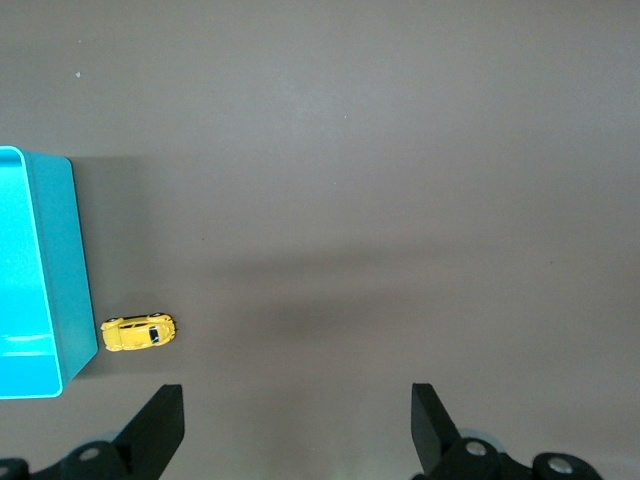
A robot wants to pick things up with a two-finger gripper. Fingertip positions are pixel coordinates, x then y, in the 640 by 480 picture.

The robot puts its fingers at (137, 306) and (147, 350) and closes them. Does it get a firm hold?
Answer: Yes

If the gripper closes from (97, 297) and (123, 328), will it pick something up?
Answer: No

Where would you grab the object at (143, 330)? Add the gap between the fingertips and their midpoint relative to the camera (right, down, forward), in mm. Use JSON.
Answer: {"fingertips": [[138, 355], [141, 301]], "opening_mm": 89, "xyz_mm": [-277, 128, 582]}

